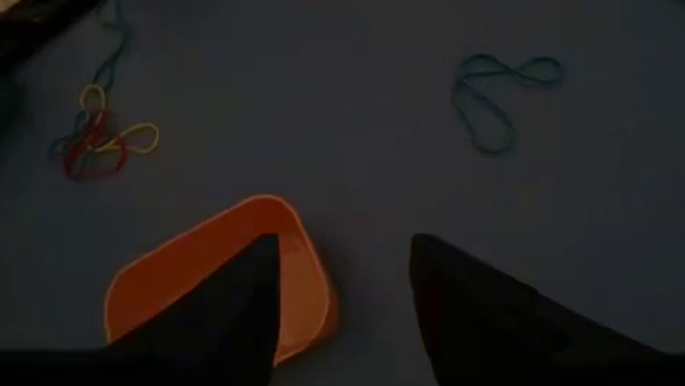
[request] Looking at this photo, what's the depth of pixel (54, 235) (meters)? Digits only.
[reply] 0.442
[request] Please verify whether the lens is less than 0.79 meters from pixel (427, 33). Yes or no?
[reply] Yes
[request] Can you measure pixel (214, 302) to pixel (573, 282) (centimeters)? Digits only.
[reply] 29.6
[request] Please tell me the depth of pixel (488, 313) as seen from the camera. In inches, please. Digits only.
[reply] 2.8
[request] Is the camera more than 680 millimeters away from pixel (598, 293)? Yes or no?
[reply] No
